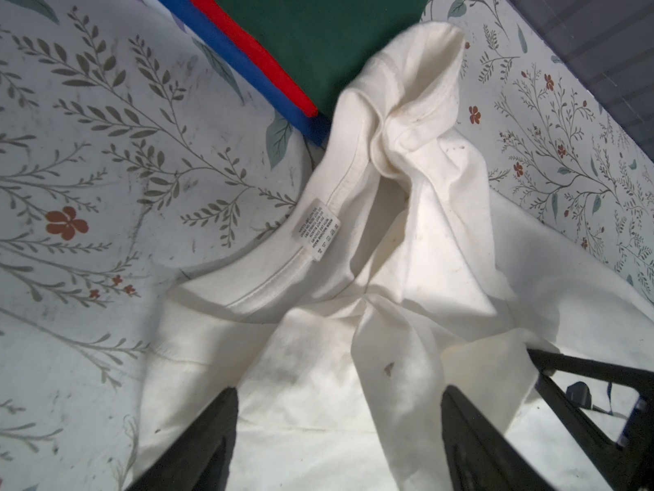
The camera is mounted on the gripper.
> On a round trip from its current spot to the white tee and back, does the gripper's return leg head left in the camera view? Answer in JSON.
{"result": "yes"}
> If the robot grabbed at the view's centre and missed the white tee, which way should the next attempt move, right or left? Answer in JSON.
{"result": "right"}
